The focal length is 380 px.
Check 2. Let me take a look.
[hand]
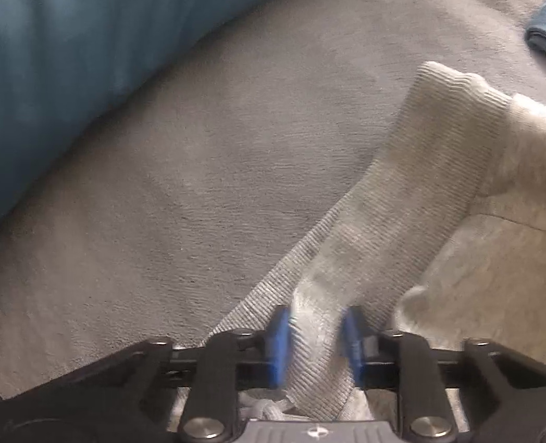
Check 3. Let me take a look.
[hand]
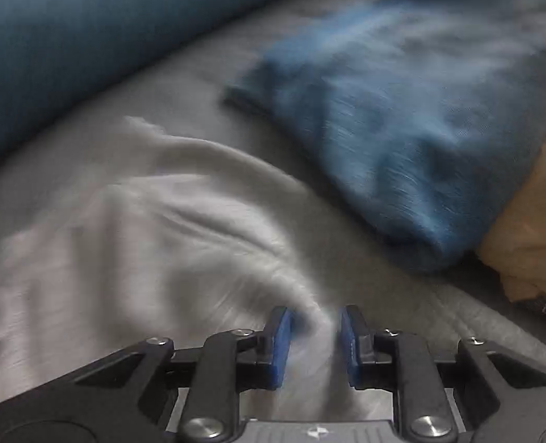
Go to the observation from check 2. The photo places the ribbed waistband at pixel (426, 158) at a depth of 15 cm.
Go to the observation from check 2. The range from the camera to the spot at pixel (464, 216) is 14 cm.
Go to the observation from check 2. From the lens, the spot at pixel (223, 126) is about 22 cm away.
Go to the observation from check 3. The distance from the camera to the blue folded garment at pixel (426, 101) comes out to 16 cm.
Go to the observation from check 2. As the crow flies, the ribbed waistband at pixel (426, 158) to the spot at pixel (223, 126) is 12 cm.
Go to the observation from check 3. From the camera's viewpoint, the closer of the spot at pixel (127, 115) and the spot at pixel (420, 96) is the spot at pixel (420, 96).
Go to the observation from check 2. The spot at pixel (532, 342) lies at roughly 12 cm from the camera.
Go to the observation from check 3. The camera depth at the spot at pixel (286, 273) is 16 cm.
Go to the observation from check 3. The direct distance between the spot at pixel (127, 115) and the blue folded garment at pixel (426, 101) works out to 23 cm.
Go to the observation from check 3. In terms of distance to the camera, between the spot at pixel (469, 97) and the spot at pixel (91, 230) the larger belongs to the spot at pixel (91, 230).
